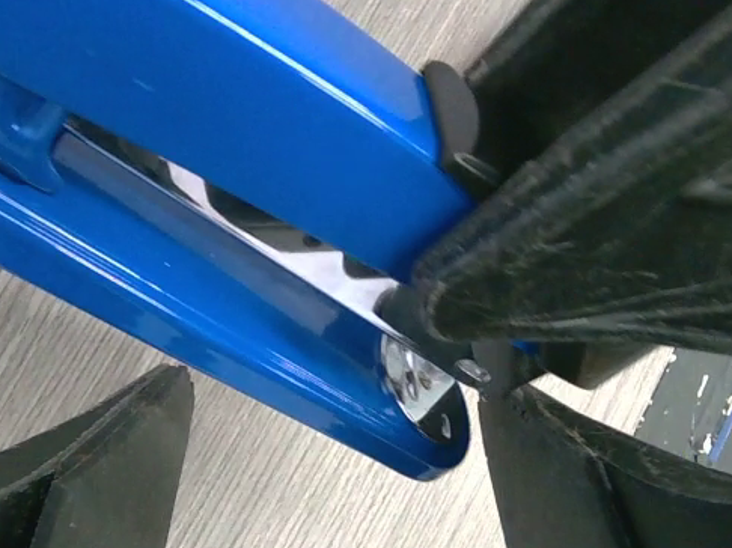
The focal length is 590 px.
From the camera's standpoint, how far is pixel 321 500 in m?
0.224

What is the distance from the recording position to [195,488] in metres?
0.202

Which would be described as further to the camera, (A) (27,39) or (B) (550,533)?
(B) (550,533)

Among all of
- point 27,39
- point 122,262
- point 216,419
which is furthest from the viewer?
point 216,419

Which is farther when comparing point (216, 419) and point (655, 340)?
point (216, 419)

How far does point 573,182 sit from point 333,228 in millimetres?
30

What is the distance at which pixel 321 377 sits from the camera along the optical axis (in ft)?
0.332

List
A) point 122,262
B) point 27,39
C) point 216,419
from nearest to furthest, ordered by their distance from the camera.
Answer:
point 27,39 → point 122,262 → point 216,419

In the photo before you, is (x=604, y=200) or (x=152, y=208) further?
(x=152, y=208)

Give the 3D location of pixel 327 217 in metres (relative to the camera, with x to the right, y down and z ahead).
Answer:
(-0.005, -0.007, 0.078)

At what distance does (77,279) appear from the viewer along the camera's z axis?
0.263 ft

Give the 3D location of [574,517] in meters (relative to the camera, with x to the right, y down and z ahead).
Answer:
(0.032, 0.037, 0.089)

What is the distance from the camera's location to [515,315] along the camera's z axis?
0.080 m

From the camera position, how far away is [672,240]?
0.071 meters

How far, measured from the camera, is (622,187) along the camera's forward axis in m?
0.065

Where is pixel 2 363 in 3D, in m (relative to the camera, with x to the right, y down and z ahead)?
(-0.112, 0.028, 0.176)

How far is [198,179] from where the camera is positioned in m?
0.085

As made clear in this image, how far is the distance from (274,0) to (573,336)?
0.058 m

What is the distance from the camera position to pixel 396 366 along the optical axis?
0.114 metres

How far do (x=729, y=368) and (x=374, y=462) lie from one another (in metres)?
0.222

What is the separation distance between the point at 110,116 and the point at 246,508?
17.7 centimetres

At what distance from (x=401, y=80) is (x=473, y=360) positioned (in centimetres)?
5.5

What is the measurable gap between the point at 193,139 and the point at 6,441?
156mm
